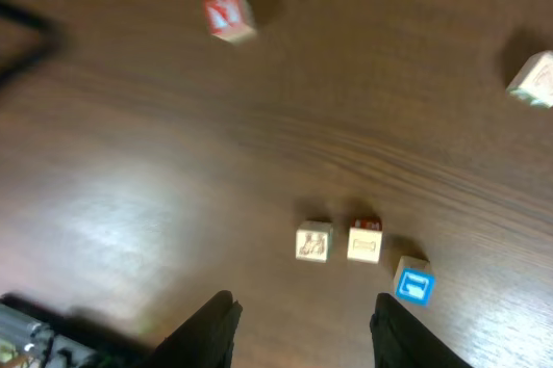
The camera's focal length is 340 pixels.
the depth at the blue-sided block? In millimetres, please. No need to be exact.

308 millimetres

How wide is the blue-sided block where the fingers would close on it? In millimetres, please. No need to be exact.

29 millimetres

